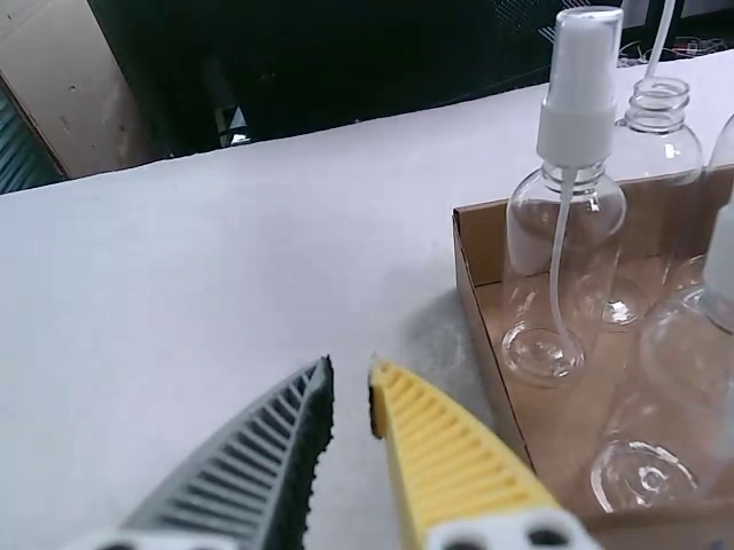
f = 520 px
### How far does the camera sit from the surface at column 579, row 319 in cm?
around 26.7cm

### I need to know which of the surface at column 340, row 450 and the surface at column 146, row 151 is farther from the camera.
the surface at column 146, row 151

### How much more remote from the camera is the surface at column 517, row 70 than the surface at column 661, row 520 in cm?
around 53.6cm

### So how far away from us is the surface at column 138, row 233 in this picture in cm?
around 46.6cm

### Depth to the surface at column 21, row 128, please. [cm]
around 158.7cm

